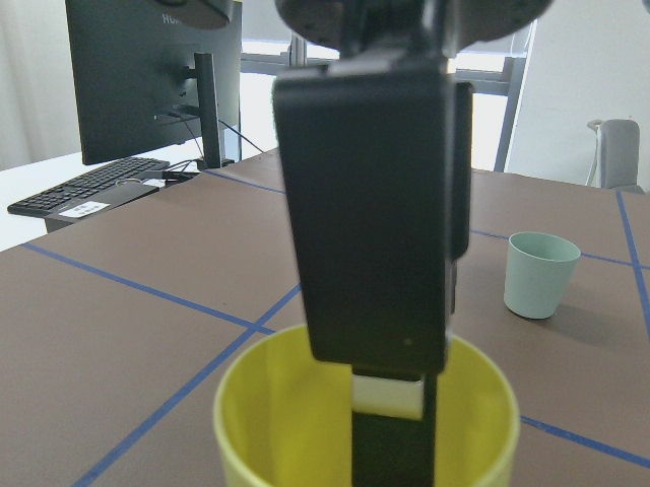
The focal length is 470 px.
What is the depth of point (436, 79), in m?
0.068
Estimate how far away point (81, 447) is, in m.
0.366
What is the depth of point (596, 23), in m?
1.823
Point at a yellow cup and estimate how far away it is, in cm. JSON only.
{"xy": [282, 405], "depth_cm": 14.3}
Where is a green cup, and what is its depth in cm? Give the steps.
Position in the image: (526, 289)
Edges: (537, 317), (546, 234)
Span in pixels = sqrt((546 - 537)**2 + (317 - 234)**2) = 83 px
Physical span ~ 10.1 cm
Distance from the camera = focal length * physical span / span in pixels = 470 * 10.1 / 83 = 57.2 cm
